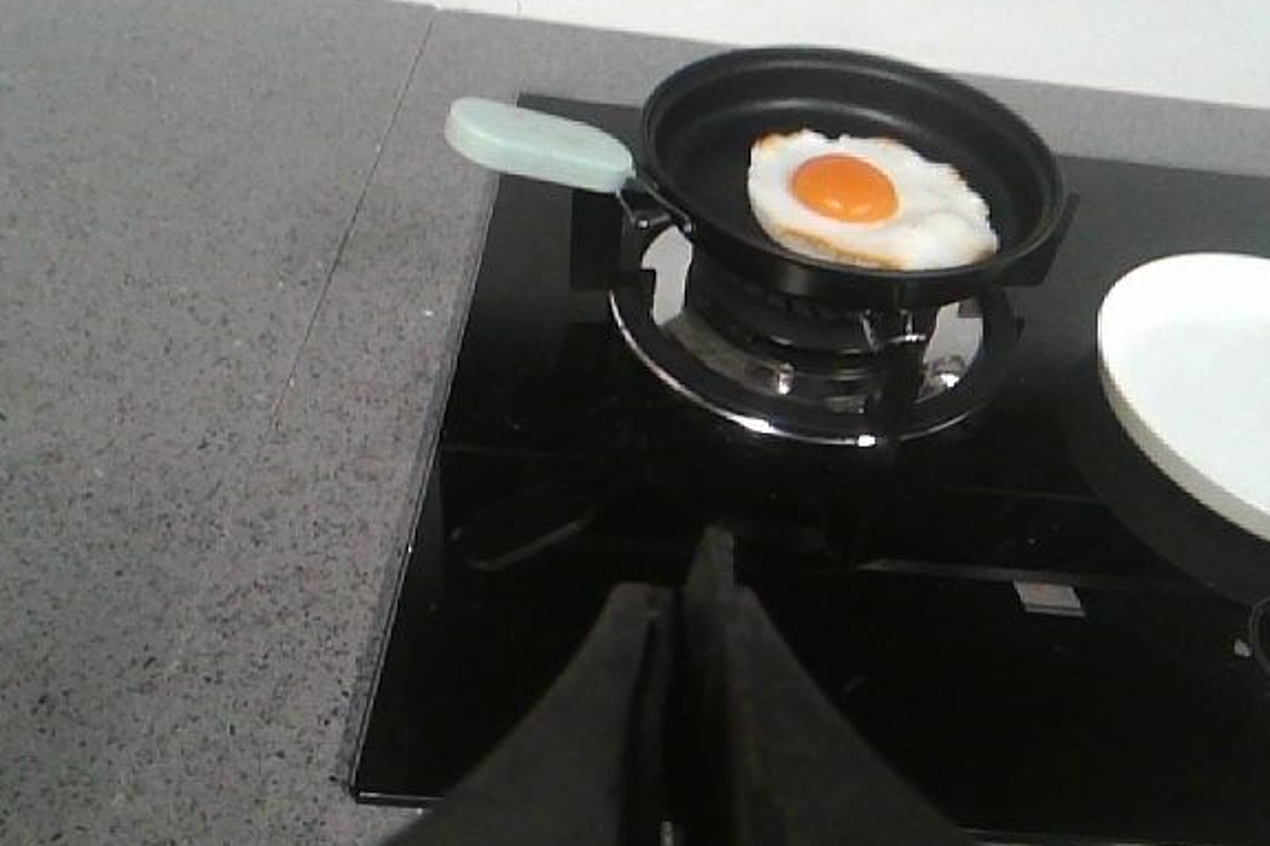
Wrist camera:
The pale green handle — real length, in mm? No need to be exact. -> 63
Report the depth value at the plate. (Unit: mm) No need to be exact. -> 485
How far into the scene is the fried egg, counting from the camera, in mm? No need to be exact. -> 413
